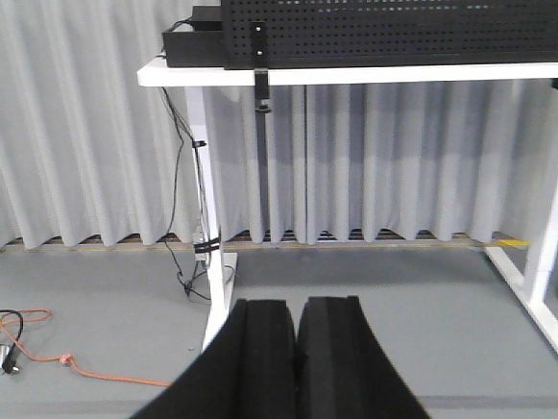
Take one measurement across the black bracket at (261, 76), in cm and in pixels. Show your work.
Real span: about 18.0 cm
Opposite edges: (258, 22), (263, 112)
Span in pixels = sqrt((263 - 258)^2 + (112 - 22)^2) = 90 px
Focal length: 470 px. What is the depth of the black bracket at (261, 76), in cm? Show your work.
Distance from the camera = focal length * real span / span in pixels = 470 * 18.0 / 90 = 94.0 cm
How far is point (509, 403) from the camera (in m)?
1.26
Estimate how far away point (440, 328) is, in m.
1.52
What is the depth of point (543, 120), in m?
1.77
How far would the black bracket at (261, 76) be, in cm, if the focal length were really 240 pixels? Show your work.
Distance from the camera = focal length * real span / span in pixels = 240 * 18.0 / 90 = 48.0 cm
